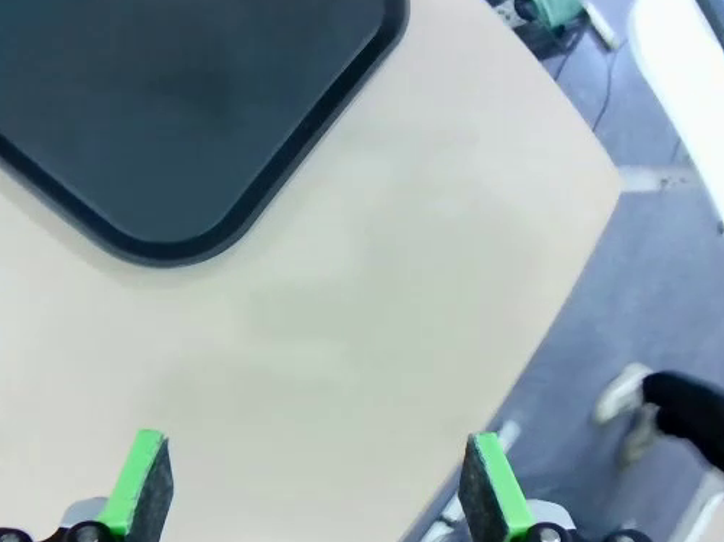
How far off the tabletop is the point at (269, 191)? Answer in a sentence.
It's 0.017 m up.
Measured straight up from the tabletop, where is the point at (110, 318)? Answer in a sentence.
Its height is 0.000 m.
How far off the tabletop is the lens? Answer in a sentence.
The camera is at 0.309 m.
